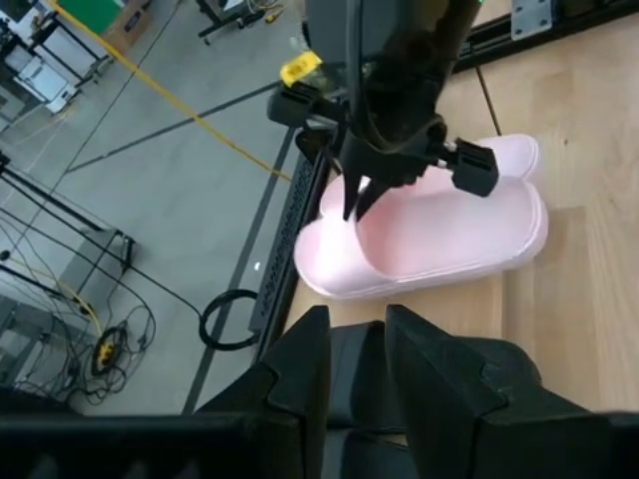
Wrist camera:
what depth is the pink slide at (430, 240) at
I need it in feet. Return JSON.
=> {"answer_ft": 1.4}
Between the spot at pixel (292, 149) and the pink slide at (430, 240), what's the distance, in feet? Return JSON.
=> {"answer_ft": 6.7}
How far away does the spot at pixel (101, 162) sit from the point where this was shot, in feet? Return JSON.
=> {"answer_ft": 13.5}
Distance from the spot at pixel (101, 162) to the spot at pixel (21, 131), in feet? Return JSON.
=> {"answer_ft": 6.9}
What's the distance to the spot at pixel (160, 213) from the camera position, in feet? Return JSON.
=> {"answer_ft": 9.4}
How far apart, point to point, are the spot at pixel (127, 43) and the spot at pixel (635, 103), in feet? Return JSON.
=> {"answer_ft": 19.7}
Report the depth value at the spot at pixel (127, 43). I need it in feet. Return JSON.
=> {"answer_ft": 17.4}
